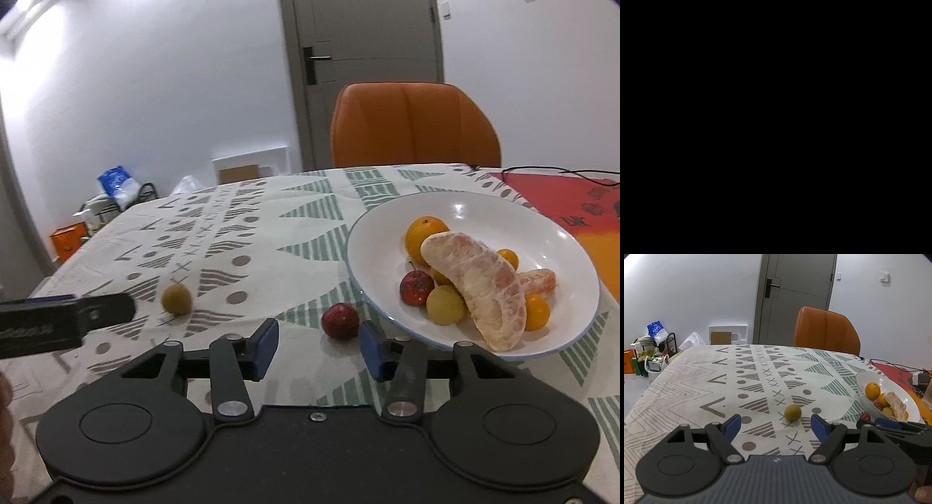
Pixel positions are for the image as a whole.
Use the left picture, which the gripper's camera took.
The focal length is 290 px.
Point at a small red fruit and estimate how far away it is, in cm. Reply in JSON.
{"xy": [340, 321], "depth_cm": 18.1}
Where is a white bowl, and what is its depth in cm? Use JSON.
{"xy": [476, 205], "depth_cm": 26.1}
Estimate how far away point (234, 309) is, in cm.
22.4
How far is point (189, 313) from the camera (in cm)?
22.7
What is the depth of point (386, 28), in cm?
122.5
